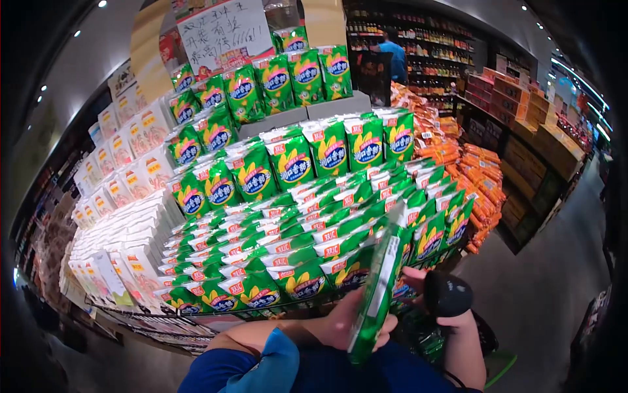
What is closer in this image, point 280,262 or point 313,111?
point 280,262

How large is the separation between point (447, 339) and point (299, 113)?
0.720 m

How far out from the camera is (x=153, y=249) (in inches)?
15.01

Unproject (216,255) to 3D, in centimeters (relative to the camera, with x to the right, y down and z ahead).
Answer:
(-20.5, 10.6, 38.3)

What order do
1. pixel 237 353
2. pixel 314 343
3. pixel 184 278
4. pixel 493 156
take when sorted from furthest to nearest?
pixel 493 156 > pixel 184 278 > pixel 314 343 > pixel 237 353

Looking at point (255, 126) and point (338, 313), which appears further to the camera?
point (255, 126)

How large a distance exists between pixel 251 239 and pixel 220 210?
145 millimetres

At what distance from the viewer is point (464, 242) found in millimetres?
442

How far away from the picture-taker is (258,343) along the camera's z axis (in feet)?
0.974

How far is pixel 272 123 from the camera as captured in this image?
62.7 centimetres

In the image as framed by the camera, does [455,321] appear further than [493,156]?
No

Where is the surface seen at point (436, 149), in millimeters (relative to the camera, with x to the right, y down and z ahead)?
(403, -186, 558)

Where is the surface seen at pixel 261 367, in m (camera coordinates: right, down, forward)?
(-0.069, 0.214, 0.195)

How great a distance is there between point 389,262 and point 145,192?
738 millimetres

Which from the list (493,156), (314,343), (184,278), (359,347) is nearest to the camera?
(359,347)

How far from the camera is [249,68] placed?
0.511m

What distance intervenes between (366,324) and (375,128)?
45.9cm

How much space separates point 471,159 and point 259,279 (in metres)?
0.699

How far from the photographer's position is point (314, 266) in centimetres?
36.1

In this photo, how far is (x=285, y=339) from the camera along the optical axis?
0.234 m

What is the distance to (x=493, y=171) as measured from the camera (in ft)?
1.480

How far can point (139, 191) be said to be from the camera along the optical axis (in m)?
0.505

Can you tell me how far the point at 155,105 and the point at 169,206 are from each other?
330mm
